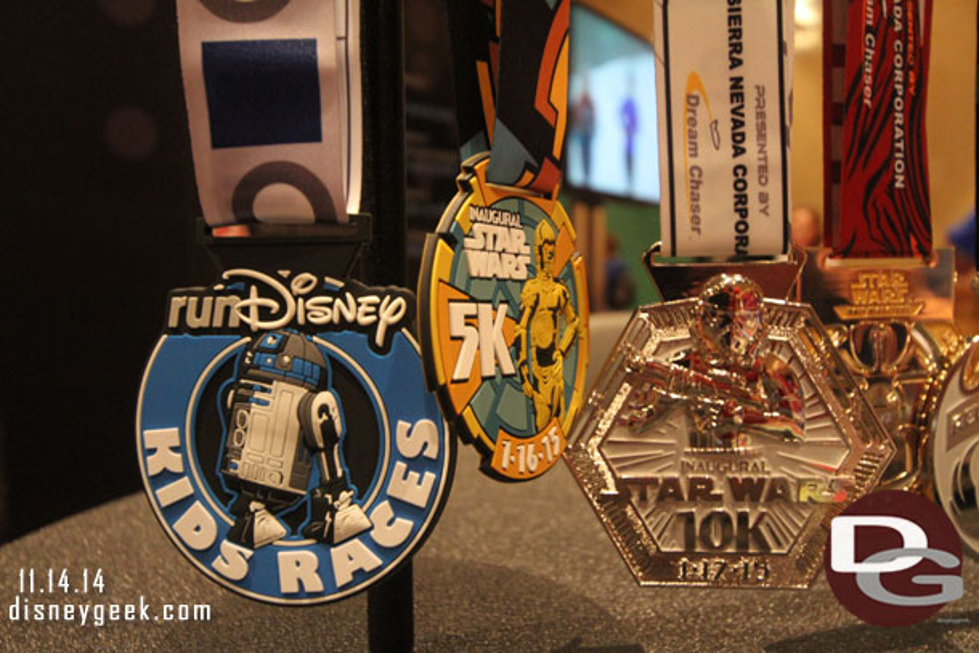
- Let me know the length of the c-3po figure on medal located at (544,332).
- 0.051 metres.
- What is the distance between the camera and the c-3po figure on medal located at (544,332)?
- 0.315 metres.
